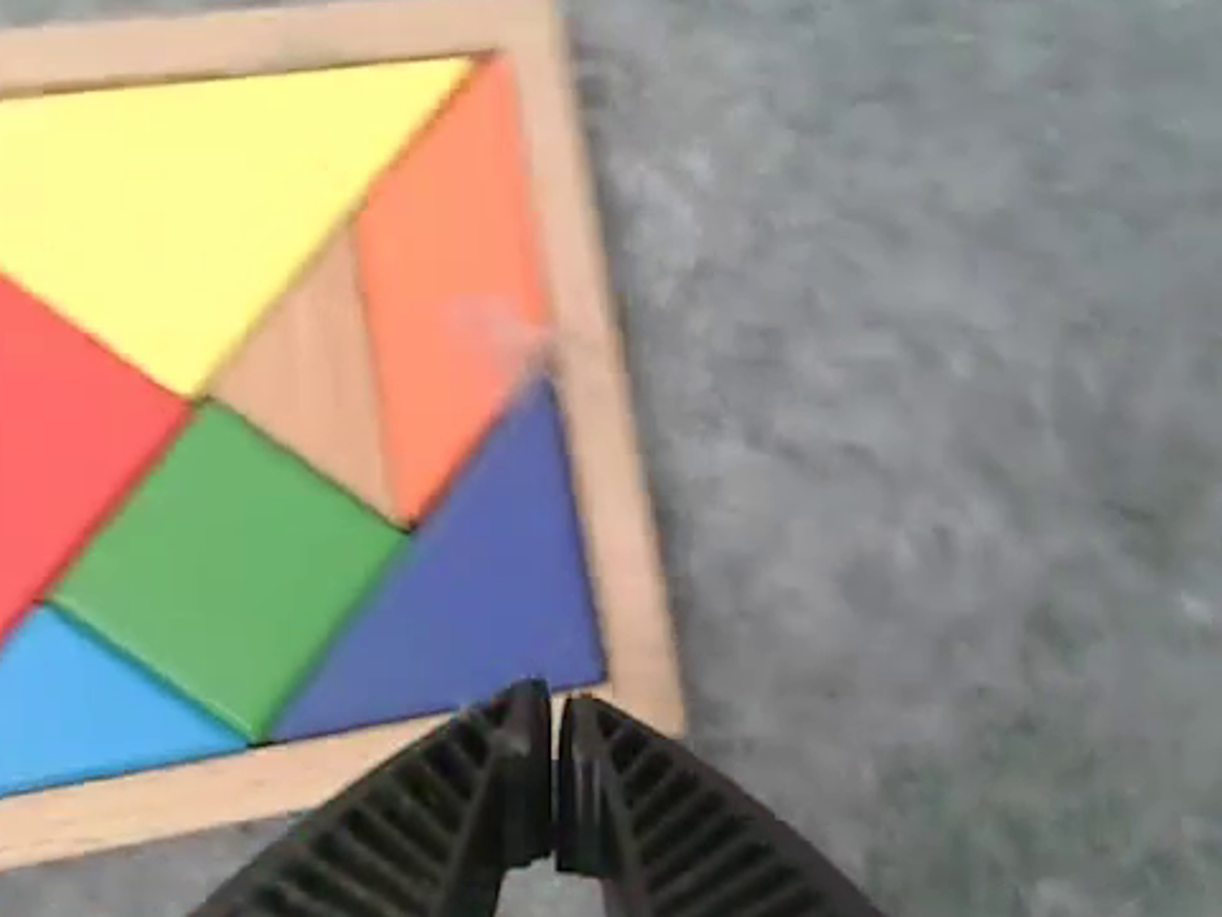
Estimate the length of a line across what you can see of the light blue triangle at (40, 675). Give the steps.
True span ≈ 2.4 cm
Opposite edges: (30, 615), (60, 782)
Apparent span = √((60 − 30)² + (782 − 615)²) = 170 px
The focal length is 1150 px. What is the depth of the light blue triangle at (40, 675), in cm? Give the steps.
Distance = focal length × true span / apparent span = 1150 × 2.4 / 170 = 16.2 cm
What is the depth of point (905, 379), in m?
0.19
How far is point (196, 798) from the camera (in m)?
0.16
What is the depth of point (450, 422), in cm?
17.6
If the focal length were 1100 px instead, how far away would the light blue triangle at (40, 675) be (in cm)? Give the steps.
Distance = focal length × true span / apparent span = 1100 × 2.4 / 170 = 15.5 cm
